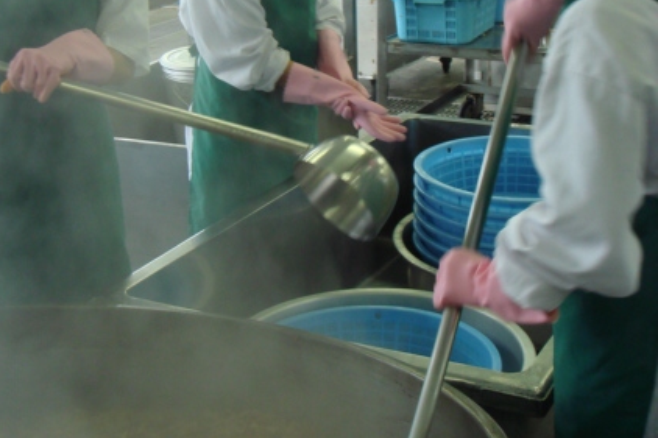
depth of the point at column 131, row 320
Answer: 275.5 cm, roughly.
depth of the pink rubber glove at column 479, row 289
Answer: 252.7 cm, roughly.
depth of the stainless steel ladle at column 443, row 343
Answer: 236.5 cm, roughly.
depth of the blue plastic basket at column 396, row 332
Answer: 327.8 cm, roughly.
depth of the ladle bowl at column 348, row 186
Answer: 276.2 cm, roughly.
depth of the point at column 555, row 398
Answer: 275.9 cm, roughly.
